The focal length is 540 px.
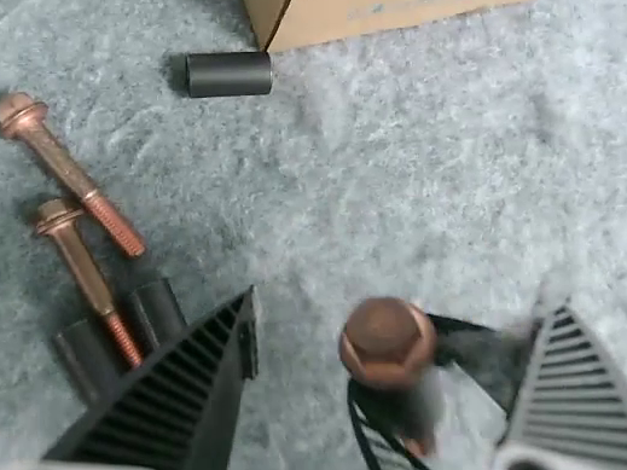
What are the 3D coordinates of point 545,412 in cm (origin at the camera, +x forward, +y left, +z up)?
(9.2, -3.8, -2.9)

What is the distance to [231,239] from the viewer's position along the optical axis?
0.216 metres

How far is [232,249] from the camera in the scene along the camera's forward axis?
0.709ft

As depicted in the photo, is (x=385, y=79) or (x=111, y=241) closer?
(x=111, y=241)

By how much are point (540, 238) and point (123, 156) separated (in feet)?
0.613

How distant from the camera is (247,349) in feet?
0.399

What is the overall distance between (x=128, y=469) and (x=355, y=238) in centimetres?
16.1

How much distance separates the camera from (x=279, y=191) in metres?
0.224

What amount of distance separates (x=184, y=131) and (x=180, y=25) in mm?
45

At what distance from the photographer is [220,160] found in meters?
0.220

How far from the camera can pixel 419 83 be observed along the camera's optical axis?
249 mm

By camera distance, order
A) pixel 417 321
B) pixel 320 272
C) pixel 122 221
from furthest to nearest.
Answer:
pixel 320 272 → pixel 122 221 → pixel 417 321

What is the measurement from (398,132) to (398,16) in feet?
0.162

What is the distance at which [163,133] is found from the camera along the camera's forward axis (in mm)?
214

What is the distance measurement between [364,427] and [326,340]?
0.100 m

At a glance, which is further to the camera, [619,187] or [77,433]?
[619,187]

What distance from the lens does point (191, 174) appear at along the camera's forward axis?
8.49 inches

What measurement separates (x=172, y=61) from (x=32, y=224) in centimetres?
8.4

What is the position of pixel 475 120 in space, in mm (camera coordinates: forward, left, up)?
(255, -74, 53)

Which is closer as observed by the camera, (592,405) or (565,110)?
(592,405)

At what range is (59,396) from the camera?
0.635 feet

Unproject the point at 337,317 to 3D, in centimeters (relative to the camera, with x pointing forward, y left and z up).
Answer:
(22.5, -1.0, -3.4)

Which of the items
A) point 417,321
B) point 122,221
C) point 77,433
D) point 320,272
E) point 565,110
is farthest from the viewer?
point 565,110
